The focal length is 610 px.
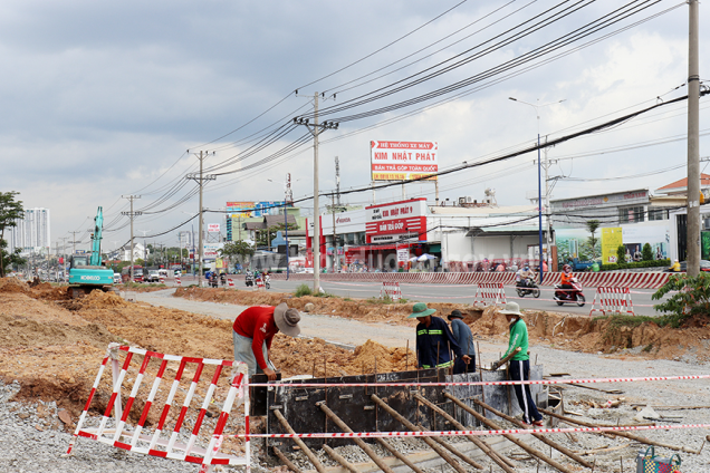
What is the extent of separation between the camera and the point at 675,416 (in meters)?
9.02

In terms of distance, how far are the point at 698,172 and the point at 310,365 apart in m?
9.91

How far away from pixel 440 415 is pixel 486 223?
52409mm

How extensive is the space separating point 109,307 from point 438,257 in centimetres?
3579

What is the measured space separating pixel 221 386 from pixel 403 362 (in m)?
3.96

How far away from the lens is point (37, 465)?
5.84m

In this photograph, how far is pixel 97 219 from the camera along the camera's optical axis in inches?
1405

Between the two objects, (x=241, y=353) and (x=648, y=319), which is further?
(x=648, y=319)

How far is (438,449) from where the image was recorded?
6.78m

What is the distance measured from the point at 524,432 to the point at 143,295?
45396 mm

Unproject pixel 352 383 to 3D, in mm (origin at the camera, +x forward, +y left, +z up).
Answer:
(7680, 35, -1831)

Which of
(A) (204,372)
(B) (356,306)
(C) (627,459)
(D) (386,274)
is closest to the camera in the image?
(C) (627,459)

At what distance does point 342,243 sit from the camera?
7276 centimetres

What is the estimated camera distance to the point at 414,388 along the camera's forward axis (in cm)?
815

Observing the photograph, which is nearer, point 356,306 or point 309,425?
point 309,425

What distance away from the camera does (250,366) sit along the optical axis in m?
7.70

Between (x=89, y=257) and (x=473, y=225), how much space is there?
116 feet

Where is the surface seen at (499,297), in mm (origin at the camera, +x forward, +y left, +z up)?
(22216, -5218, -2196)

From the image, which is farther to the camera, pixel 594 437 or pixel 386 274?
pixel 386 274

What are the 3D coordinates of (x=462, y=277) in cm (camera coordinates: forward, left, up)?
(3793, -664, -251)

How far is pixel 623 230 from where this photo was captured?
183 ft

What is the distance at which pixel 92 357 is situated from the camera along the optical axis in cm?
994

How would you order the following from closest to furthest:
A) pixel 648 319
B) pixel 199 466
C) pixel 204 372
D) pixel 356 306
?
pixel 199 466 → pixel 204 372 → pixel 648 319 → pixel 356 306
